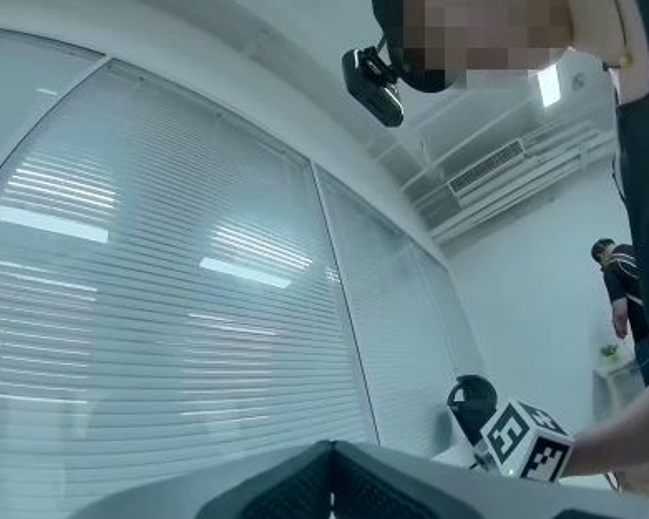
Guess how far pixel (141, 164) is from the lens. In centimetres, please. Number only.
61.8
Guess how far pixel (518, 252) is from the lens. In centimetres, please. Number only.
233.5
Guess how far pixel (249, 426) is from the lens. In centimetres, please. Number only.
45.7
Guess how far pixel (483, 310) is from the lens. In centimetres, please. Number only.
232.9
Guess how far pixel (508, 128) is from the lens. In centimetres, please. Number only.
231.2
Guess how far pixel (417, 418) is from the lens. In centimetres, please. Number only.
87.6
